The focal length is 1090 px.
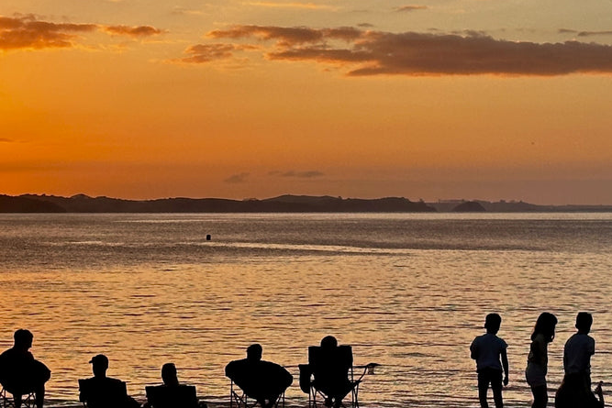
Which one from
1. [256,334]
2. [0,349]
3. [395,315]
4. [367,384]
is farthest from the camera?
[395,315]

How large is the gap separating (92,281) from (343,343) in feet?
113

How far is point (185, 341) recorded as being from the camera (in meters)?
37.8

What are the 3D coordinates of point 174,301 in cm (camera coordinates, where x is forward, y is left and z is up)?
(5573, 673, -499)

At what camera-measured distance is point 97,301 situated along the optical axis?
180 ft

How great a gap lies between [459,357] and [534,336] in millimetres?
19728

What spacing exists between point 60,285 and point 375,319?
26506 mm

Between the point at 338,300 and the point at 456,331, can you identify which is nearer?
the point at 456,331

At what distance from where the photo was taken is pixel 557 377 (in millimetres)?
30847

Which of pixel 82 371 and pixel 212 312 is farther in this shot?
pixel 212 312

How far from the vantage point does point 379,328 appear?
43725 millimetres

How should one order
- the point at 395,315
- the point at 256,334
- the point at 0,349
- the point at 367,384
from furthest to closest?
the point at 395,315
the point at 256,334
the point at 0,349
the point at 367,384

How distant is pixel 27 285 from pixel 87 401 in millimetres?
52892

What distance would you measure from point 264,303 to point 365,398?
2913 cm

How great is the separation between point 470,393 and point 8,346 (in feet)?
54.4

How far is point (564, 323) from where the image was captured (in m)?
48.5

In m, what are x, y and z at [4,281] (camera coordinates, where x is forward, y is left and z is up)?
(70.00, 19.60, -5.07)

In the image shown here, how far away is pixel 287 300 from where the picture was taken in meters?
57.4

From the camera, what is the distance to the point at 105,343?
1453 inches

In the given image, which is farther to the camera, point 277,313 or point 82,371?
point 277,313

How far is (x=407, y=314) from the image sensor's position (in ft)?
163

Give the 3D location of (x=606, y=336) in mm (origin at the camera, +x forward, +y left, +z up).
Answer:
(41698, -11268, -5012)

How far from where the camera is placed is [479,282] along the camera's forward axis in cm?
7385
